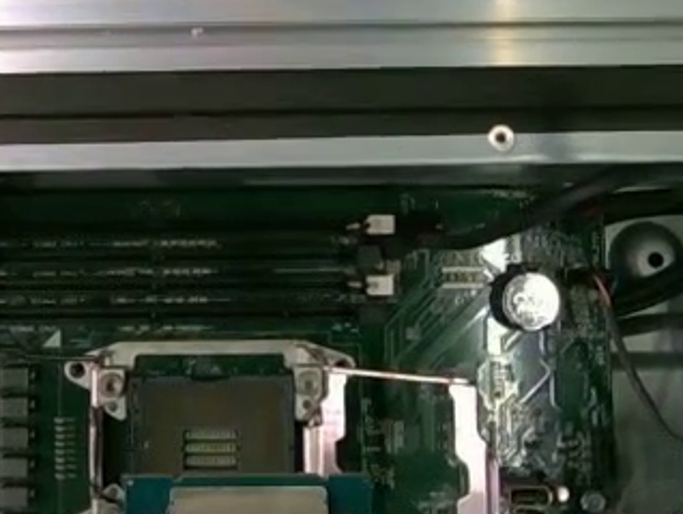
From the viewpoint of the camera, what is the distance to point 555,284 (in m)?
0.32

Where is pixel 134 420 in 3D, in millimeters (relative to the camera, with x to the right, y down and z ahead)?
(-73, 58, 297)

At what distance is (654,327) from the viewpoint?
34.4 centimetres

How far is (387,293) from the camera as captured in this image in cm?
29.6

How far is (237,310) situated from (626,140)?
0.17 meters

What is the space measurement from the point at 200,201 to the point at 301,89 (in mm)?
151

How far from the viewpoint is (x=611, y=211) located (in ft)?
1.12

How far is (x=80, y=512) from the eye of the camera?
296mm

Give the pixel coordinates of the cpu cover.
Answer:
(467,457)

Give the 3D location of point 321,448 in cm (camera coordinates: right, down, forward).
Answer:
(-0.8, 6.6, 30.0)

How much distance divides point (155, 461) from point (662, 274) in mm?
200

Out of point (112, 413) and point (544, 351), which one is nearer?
point (112, 413)

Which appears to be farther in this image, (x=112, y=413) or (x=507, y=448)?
(x=507, y=448)

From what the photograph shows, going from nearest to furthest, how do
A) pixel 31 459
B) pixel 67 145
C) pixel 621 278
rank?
pixel 67 145, pixel 31 459, pixel 621 278

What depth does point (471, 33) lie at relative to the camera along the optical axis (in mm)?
344

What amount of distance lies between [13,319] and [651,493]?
24.3 cm

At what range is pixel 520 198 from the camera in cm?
32.1

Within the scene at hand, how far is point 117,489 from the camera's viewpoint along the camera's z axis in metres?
0.30

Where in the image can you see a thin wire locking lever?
[402,377]
